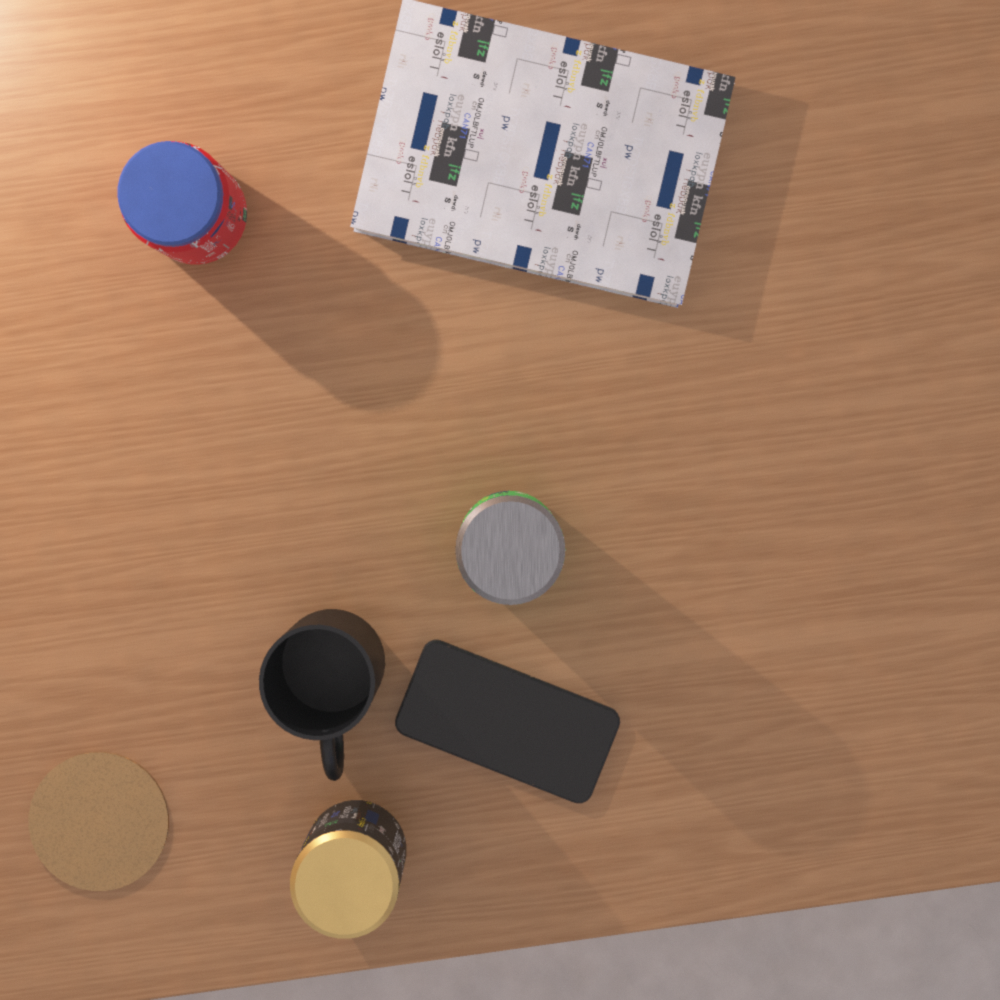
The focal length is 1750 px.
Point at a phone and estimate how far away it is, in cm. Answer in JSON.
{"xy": [507, 721], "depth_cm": 128.1}
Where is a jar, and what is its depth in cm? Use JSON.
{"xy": [182, 202], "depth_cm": 116.7}
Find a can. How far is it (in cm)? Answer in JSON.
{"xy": [349, 869], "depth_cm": 118.2}
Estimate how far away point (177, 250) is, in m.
1.187
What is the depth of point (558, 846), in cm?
129.3
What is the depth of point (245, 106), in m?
1.273
